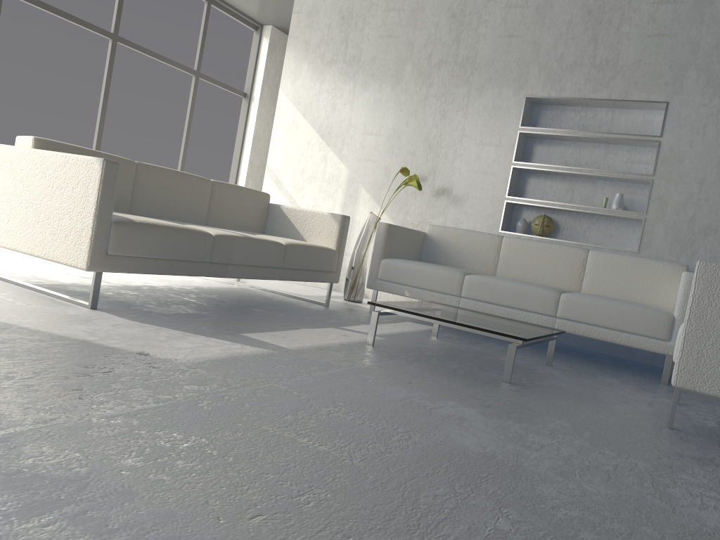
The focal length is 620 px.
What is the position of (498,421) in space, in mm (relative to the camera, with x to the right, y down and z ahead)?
(413, 451, 1856)

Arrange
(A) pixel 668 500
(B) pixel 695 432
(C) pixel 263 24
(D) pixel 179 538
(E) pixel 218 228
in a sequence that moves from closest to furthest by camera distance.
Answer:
(D) pixel 179 538 < (A) pixel 668 500 < (B) pixel 695 432 < (E) pixel 218 228 < (C) pixel 263 24

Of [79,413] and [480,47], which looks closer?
[79,413]

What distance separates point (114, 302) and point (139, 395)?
1.34 m

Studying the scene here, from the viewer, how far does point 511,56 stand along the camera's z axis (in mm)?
4510

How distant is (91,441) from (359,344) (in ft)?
5.52

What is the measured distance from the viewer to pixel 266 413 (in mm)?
1534

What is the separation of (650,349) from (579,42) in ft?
7.33

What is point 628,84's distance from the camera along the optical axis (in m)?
4.11

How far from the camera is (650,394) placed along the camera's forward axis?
112 inches

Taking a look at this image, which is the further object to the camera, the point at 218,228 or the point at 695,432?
the point at 218,228

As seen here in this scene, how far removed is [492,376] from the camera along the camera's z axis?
2.57 metres

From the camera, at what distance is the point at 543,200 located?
4563 millimetres

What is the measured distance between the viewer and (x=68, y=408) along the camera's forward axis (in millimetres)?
1317

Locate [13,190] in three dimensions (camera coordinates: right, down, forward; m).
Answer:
(-1.47, -0.34, 2.65)

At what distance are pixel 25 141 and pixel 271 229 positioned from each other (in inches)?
67.6

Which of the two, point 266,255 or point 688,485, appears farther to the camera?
point 266,255

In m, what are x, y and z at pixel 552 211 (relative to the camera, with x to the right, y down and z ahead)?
(1.40, -0.42, 4.53)

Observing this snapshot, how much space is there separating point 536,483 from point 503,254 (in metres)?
2.97

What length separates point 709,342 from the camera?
2069 millimetres

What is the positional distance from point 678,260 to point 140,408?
357 centimetres

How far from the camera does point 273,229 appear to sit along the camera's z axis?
420 cm

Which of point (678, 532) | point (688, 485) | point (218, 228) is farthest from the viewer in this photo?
point (218, 228)
